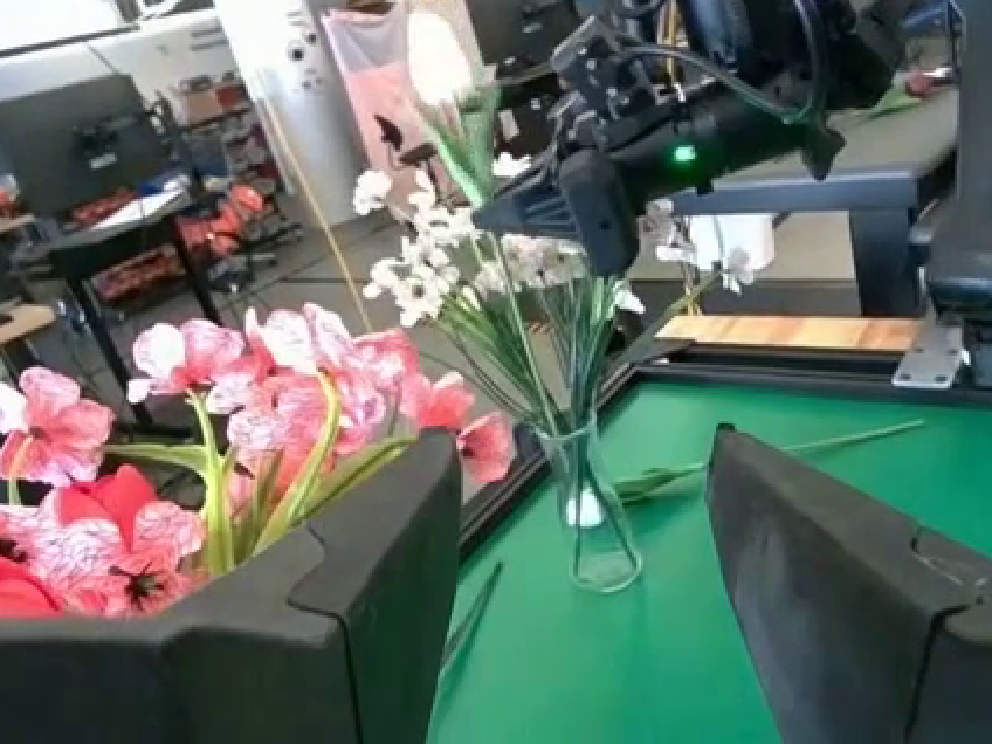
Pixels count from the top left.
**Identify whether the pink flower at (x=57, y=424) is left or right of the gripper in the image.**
Left.

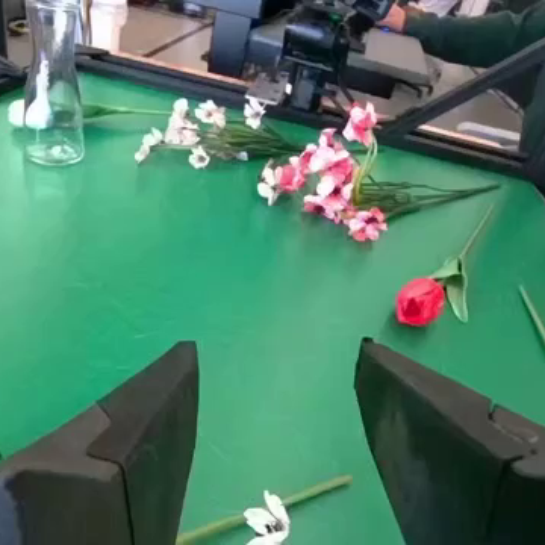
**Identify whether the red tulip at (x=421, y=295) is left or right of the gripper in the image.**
Right.

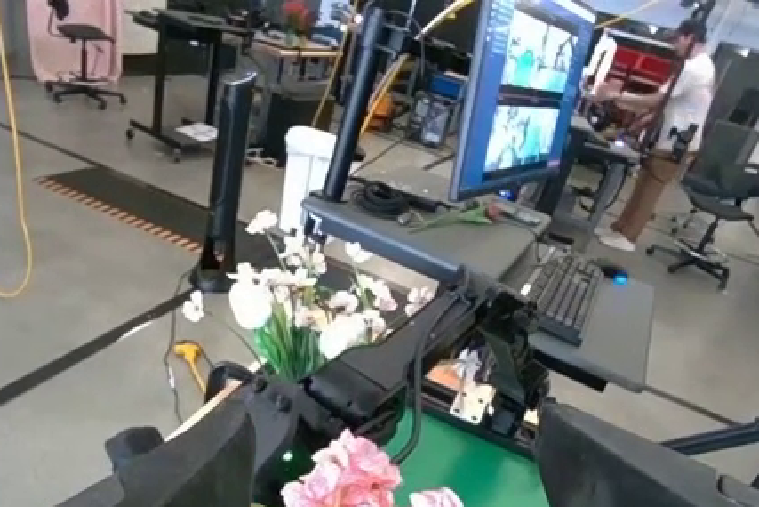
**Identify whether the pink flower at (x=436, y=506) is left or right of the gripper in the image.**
Right.

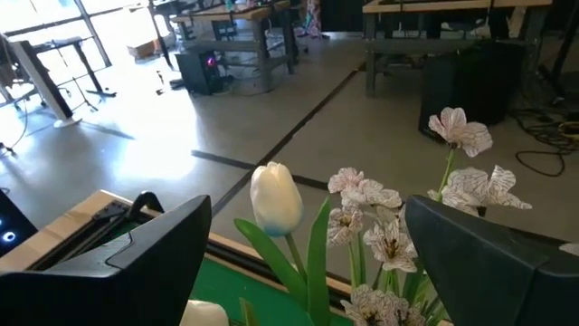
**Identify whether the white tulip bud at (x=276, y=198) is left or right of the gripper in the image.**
Left.

